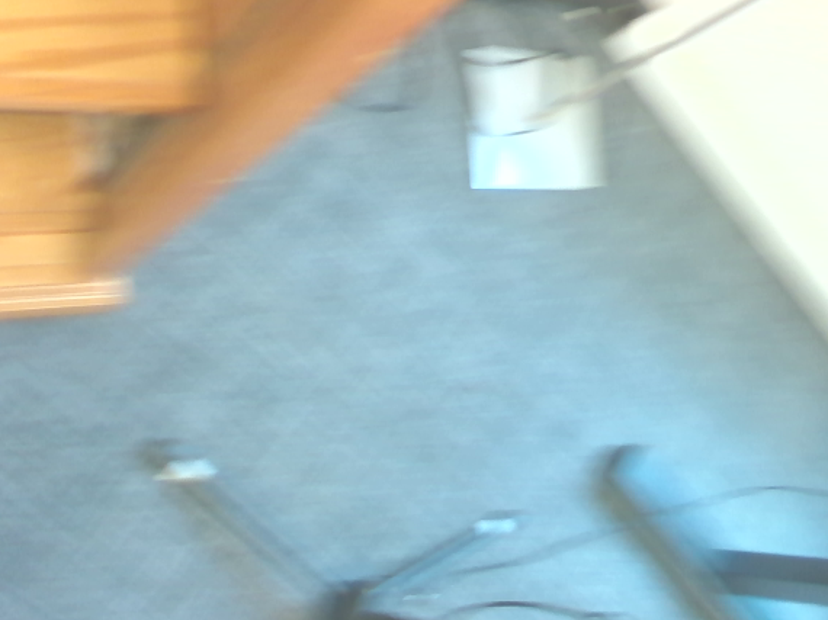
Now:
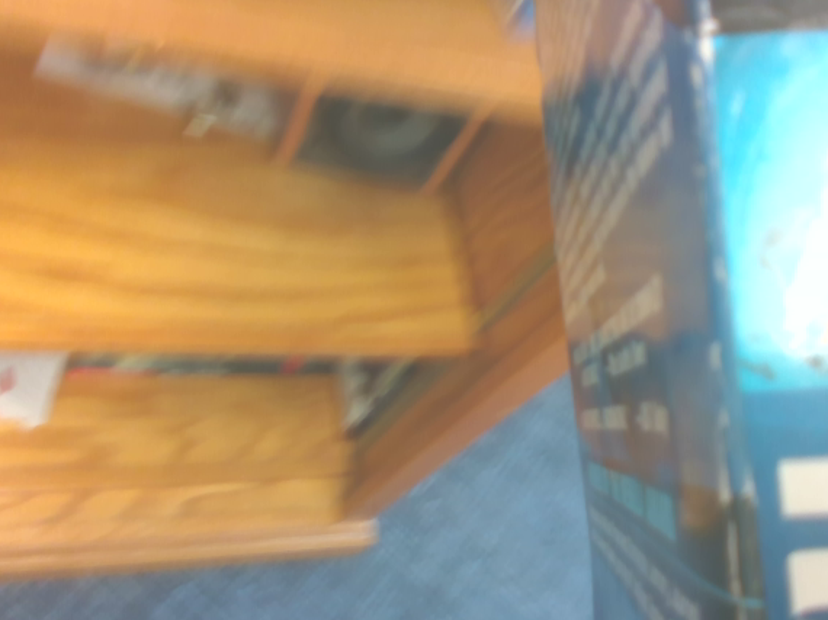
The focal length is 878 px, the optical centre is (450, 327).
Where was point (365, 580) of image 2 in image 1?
[121, 335]
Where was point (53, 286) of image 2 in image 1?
out of view
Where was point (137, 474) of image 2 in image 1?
out of view
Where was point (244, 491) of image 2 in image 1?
out of view
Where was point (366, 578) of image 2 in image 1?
[123, 334]
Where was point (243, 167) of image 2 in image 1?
out of view
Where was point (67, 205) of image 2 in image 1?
out of view
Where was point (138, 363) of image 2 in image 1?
out of view
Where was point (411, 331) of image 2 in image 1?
[100, 87]
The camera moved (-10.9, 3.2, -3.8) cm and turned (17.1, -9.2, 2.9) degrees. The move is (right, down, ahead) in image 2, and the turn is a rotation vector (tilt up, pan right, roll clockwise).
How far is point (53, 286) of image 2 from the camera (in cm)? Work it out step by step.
Same point in image 1: out of view, so can't triangulate
Depth by eye ≈ 58.2 cm
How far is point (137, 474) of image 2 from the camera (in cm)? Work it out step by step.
Same point in image 1: out of view, so can't triangulate
Depth by eye ≈ 91.0 cm
